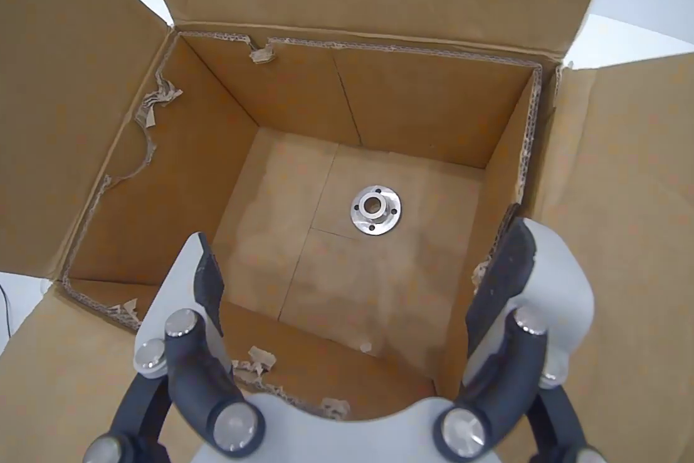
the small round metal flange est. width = 56 millimetres
